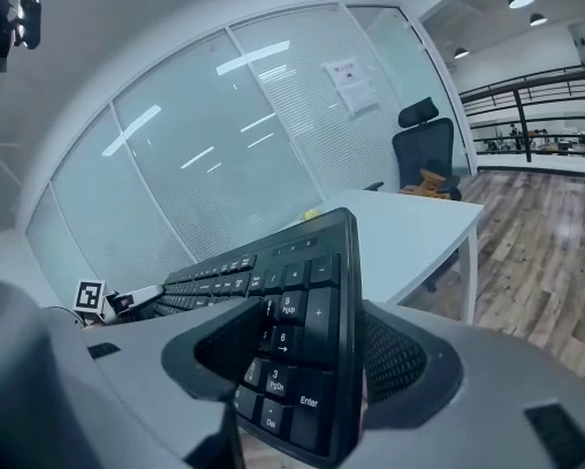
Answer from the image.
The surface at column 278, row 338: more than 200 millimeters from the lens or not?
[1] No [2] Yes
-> [1] No
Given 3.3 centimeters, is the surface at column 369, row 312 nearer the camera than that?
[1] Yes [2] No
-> [2] No
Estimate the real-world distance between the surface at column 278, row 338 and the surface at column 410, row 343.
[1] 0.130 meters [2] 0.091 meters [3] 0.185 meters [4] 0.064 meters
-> [4] 0.064 meters
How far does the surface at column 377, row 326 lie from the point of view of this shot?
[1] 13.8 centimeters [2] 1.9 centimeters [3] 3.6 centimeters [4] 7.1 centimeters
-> [4] 7.1 centimeters
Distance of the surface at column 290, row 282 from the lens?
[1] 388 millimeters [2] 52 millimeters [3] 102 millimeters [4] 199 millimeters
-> [3] 102 millimeters
